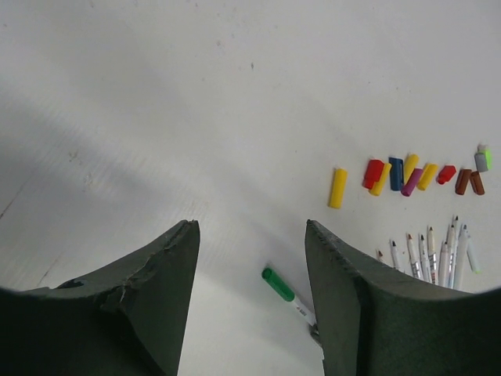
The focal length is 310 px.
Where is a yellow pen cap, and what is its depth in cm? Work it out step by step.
Position in the image: (340, 174)
Endpoints: (334, 208), (342, 168)
Apparent size = √((342 − 334)² + (208 − 168)²) = 41 px
Physical size ≈ 4.2 cm
Depth = focal length × physical size ÷ apparent size = 310 × 4.2 ÷ 41 = 31.8 cm
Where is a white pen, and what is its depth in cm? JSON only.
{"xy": [412, 254], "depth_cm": 40.2}
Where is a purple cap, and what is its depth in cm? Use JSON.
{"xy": [416, 174], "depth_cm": 39.1}
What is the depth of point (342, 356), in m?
0.086
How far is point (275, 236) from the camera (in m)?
0.294
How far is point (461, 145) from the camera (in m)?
0.462
